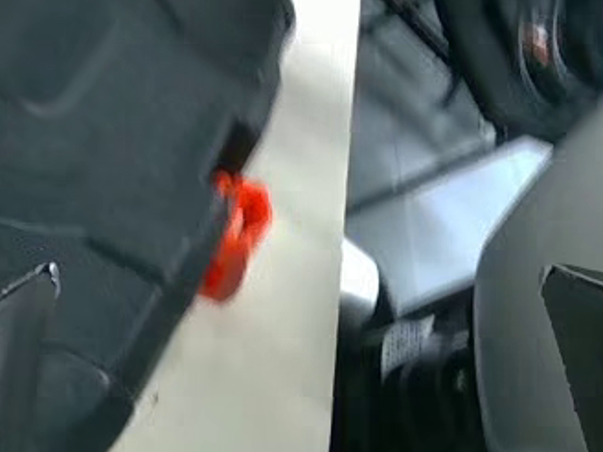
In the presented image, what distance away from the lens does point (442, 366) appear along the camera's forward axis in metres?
0.408

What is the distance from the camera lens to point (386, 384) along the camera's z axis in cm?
42.4

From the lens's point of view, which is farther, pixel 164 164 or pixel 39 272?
pixel 164 164

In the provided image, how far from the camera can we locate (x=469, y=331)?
41.3 centimetres

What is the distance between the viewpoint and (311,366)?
27.5 cm

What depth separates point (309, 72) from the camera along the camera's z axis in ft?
1.221

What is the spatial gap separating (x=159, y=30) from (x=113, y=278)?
10.3 cm

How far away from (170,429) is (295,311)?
78 mm

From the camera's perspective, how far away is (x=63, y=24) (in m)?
0.223

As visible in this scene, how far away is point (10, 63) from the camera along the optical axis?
0.663 ft

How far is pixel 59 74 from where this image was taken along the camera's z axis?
0.211 metres

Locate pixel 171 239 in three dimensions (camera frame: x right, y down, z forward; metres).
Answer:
(-0.036, 0.004, 0.200)

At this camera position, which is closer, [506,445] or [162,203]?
[162,203]

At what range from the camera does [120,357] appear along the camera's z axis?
0.172m

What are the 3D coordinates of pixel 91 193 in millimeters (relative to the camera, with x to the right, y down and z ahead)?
(-57, -9, 194)

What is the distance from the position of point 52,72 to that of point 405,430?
282 millimetres

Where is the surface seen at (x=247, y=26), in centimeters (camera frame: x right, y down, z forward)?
(-2.1, -7.5, 27.6)

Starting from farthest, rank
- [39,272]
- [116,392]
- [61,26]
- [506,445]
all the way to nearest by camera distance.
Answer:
[506,445] > [61,26] > [116,392] > [39,272]

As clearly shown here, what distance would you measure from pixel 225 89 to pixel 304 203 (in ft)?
0.278

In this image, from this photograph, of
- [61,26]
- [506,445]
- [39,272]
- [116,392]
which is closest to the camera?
[39,272]

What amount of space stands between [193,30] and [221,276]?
0.289 ft

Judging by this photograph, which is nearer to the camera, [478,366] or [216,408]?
[216,408]

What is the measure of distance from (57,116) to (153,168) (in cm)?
3.1
